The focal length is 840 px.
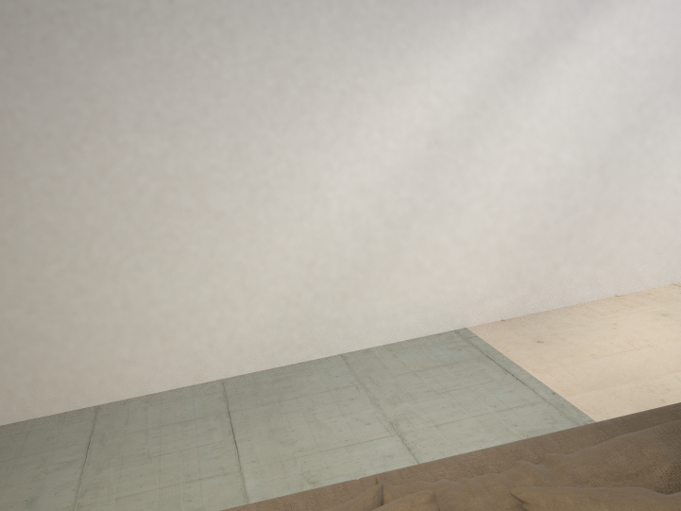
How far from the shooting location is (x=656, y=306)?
4113 millimetres

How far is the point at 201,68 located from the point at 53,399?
1679 millimetres

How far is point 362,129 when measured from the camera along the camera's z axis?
13.0 feet

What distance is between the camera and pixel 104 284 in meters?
3.85

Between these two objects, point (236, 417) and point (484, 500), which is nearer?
point (484, 500)

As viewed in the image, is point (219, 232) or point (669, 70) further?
point (669, 70)

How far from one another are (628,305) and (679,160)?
81 cm

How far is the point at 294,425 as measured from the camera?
3.35 meters

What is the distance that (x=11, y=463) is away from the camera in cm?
340

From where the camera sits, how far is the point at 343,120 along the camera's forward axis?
394cm

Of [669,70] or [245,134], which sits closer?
[245,134]

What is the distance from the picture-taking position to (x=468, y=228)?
13.6 feet

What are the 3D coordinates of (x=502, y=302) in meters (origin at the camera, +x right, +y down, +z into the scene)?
(0.82, 0.24, 4.26)

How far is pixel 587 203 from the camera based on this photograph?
4265 mm

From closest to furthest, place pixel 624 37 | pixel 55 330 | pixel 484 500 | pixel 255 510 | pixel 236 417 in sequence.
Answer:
1. pixel 484 500
2. pixel 255 510
3. pixel 236 417
4. pixel 55 330
5. pixel 624 37

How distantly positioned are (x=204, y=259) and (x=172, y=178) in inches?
16.0

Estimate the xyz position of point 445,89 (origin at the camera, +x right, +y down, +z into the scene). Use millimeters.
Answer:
(507, -805, 4018)

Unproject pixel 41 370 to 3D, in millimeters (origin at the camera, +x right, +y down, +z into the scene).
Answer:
(-1382, 530, 3854)

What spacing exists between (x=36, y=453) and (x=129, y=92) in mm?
1606

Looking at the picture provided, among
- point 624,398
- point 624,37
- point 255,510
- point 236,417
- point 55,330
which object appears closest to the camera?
point 255,510

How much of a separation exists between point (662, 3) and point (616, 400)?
2.16 metres

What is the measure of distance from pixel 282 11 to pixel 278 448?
195 cm

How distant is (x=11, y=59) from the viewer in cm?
360
